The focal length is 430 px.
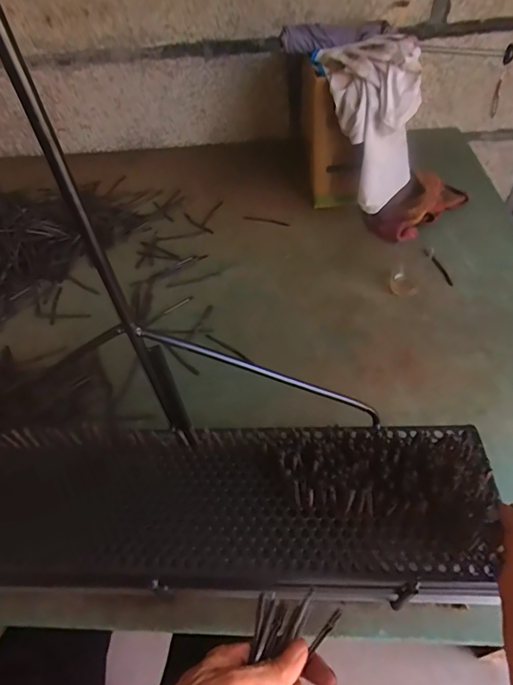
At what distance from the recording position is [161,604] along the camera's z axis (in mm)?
424

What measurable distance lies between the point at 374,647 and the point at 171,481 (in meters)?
0.72

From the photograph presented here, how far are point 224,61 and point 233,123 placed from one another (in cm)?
13.9

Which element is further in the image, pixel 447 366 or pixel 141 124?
pixel 141 124

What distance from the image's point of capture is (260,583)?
35.4cm

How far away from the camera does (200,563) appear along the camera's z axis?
369 millimetres

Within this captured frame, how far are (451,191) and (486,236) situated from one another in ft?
0.36

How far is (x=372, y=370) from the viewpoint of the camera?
1.978ft

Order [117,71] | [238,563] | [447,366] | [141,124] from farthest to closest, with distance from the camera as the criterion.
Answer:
[141,124] > [117,71] > [447,366] > [238,563]

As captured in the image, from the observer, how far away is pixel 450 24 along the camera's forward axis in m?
0.85

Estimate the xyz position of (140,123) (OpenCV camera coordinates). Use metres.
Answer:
(-0.270, -0.511, 1.006)

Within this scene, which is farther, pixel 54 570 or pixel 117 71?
pixel 117 71

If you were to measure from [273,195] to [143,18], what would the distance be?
1.250 ft

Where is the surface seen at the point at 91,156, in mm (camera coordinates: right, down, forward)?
(-393, -445, 1029)

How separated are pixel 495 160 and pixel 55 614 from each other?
1.25 m

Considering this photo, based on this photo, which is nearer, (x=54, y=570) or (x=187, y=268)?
(x=54, y=570)

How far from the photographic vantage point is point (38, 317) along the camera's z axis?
0.71 m

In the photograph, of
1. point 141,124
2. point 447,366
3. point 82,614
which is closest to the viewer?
point 82,614

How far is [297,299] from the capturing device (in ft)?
2.23

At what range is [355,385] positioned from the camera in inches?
22.96

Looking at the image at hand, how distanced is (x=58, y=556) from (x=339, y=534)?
0.25 m

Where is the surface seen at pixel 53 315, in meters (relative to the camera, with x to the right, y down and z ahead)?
(-0.335, -0.044, 0.711)

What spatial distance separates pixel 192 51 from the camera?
0.85 meters
